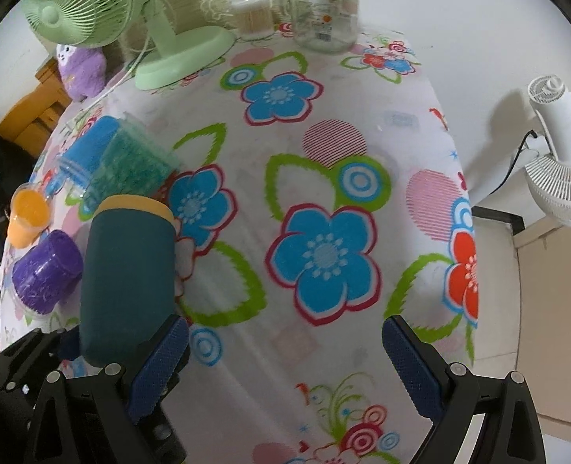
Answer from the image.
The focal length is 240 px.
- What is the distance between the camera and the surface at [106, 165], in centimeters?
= 14.5
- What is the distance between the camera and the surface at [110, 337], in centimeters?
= 9.7
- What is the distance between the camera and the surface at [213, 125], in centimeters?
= 22.0
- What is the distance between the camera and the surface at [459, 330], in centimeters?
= 13.3
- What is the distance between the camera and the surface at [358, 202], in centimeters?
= 17.5
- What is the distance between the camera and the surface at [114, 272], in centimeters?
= 11.4
